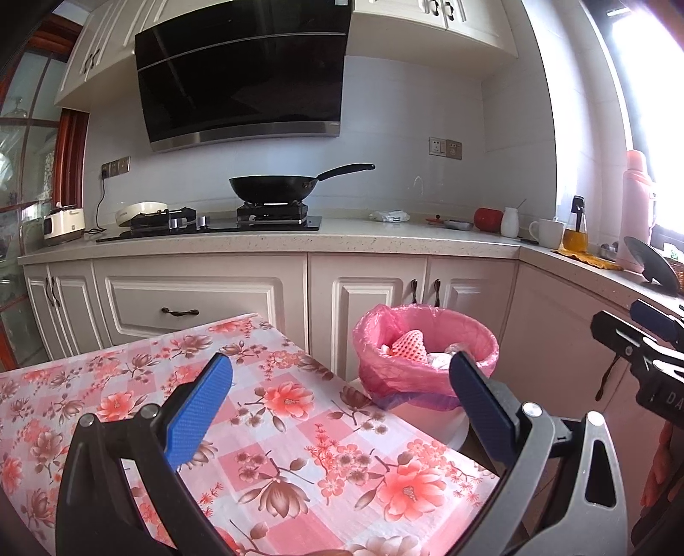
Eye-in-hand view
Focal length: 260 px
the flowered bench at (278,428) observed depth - 0.304 m.
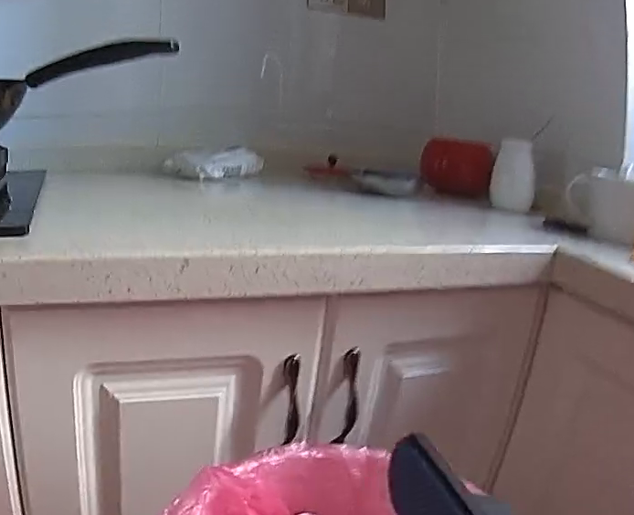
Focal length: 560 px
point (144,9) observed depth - 0.910 m.
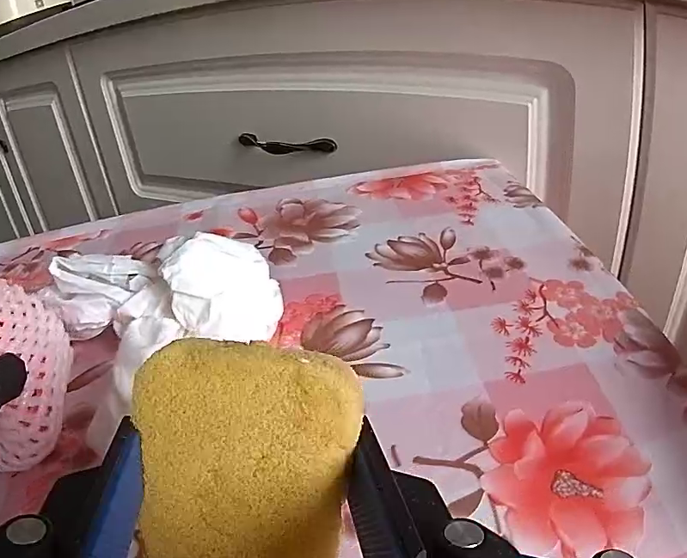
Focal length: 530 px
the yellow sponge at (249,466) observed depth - 0.106 m.
